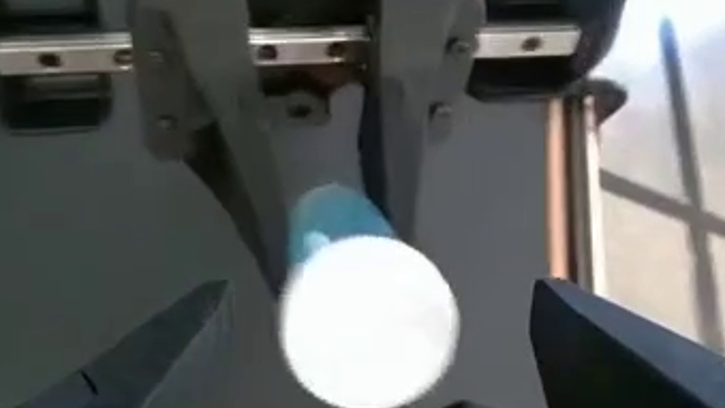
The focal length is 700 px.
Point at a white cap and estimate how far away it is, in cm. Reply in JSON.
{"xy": [368, 302], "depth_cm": 10.1}
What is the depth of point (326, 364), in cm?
10.3
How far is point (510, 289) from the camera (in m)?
0.62
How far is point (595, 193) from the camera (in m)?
0.70
